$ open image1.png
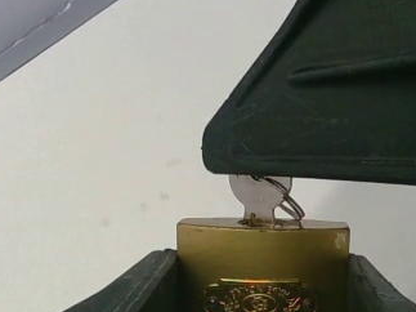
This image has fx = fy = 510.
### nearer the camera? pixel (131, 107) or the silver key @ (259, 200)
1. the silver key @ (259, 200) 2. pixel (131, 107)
1

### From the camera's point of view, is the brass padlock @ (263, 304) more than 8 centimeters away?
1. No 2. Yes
2

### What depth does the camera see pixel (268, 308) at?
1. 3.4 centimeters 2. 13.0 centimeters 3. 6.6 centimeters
2

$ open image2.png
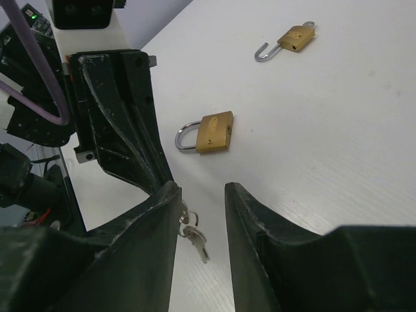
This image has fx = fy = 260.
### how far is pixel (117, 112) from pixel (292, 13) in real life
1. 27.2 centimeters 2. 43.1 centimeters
2

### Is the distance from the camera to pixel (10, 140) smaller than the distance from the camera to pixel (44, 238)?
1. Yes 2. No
2

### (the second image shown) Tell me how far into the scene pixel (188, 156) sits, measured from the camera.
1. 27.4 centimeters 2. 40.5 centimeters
2

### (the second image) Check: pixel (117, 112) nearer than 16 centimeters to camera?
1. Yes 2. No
2

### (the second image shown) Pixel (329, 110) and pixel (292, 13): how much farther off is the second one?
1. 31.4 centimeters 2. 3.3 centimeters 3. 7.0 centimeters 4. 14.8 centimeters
4

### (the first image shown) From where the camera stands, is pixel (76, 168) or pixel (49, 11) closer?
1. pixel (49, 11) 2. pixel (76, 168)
2

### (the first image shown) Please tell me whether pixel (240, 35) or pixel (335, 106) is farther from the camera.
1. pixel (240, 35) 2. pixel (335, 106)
1

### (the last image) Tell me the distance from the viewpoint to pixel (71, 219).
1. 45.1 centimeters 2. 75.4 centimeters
1

